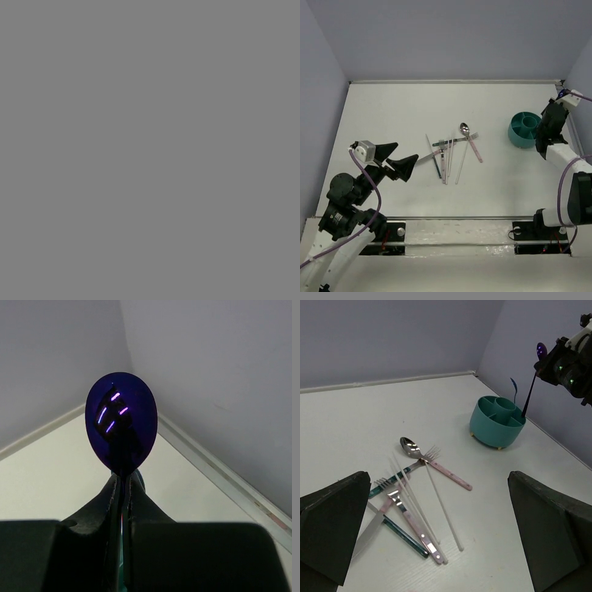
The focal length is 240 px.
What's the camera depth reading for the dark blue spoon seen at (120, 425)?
About 12 centimetres.
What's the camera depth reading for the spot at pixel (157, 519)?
About 8 centimetres.
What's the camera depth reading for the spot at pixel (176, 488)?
About 38 centimetres.
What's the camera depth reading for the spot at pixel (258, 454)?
About 36 centimetres.
